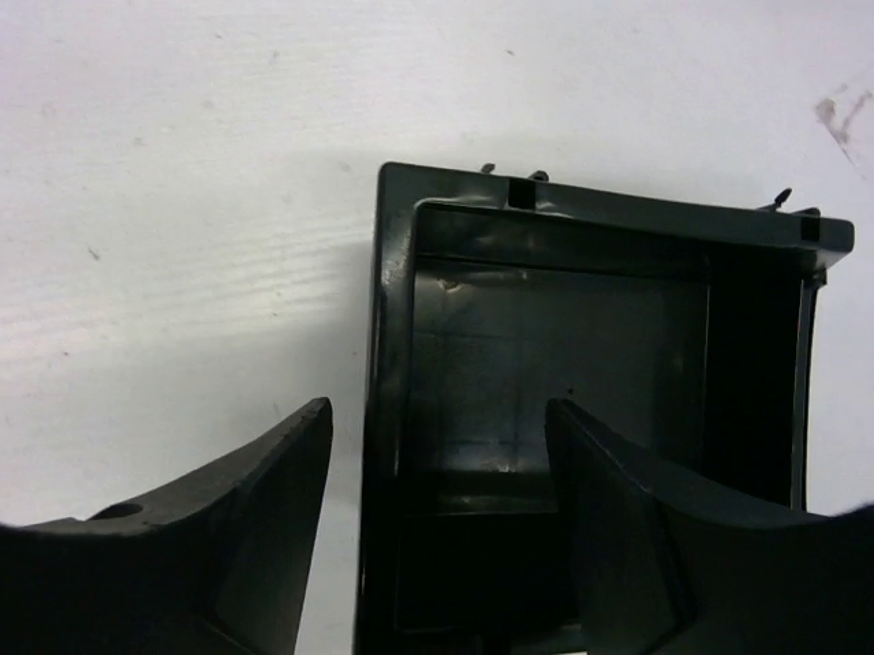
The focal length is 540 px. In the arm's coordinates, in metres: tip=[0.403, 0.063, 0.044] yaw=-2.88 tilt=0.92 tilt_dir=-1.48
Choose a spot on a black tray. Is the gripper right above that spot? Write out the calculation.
Black tray: pixel (387, 410)
Where the gripper would land: (418, 388)
Error right in the image ≈ -0.019 m
Error up in the image ≈ 0.002 m
Image right, in the arm's axes = (cos(yaw), sin(yaw)) = (cos(-2.88), sin(-2.88)) = (-0.966, -0.259)
Image up, in the arm's axes = (-sin(yaw), cos(yaw)) = (0.259, -0.966)
Move = error right * image right + error up * image up = -0.019 * (-0.966, -0.259) + 0.002 * (0.259, -0.966) = (0.019, 0.003) m
Goal = tip + move = (0.403, 0.063) + (0.019, 0.003) = (0.422, 0.066) m
Distance to move = sqrt(0.019^2 + 0.003^2) = 0.019 m
Lined up (within 0.02 m)? 0.019 < 0.02, so yes
